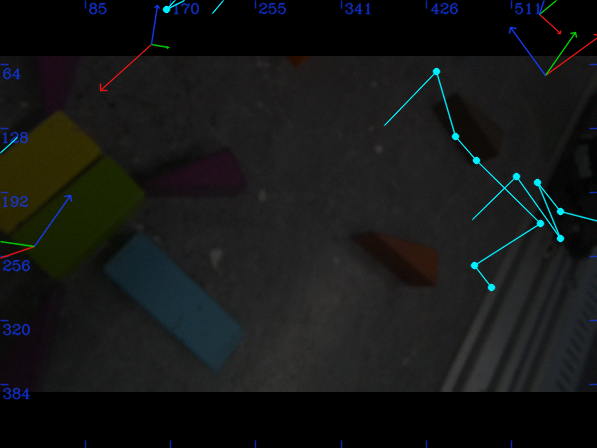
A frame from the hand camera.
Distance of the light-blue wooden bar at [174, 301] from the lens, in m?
0.22 meters, roughly.
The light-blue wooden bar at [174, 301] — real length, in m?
I make the light-blue wooden bar at [174, 301] about 0.09 meters.
